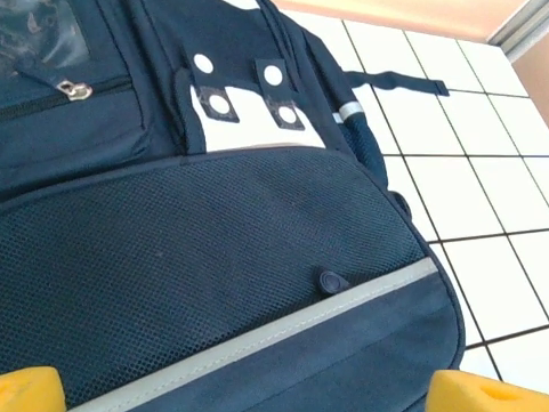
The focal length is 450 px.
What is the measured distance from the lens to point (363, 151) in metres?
0.374

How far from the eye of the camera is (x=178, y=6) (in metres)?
0.313

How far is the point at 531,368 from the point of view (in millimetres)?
420

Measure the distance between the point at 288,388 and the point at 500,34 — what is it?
0.727 m

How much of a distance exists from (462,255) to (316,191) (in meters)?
0.251

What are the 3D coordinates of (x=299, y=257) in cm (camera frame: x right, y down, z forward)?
(1.3, 2.8, 24.3)

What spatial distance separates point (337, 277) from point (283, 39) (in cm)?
22.3

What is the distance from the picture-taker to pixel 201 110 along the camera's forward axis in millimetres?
268

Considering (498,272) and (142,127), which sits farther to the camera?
(498,272)

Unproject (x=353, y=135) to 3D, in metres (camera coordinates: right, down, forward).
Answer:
(0.065, -0.058, 0.383)

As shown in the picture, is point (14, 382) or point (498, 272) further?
point (498, 272)

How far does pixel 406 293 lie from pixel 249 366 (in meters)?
0.103

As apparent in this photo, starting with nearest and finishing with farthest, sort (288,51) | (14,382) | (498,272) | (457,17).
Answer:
(14,382) < (288,51) < (498,272) < (457,17)

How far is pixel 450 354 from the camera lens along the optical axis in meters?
0.241

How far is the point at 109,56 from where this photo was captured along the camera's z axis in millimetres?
258

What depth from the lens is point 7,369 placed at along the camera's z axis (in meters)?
0.162

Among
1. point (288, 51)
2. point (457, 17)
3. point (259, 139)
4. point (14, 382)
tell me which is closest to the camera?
point (14, 382)

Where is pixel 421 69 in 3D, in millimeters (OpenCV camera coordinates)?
(184, -172, 591)

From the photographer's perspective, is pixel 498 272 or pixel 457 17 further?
pixel 457 17

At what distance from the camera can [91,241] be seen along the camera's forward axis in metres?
0.196

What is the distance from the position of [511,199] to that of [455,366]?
1.174 ft

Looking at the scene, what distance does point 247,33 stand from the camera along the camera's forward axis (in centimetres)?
34.6

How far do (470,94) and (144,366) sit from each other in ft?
1.864
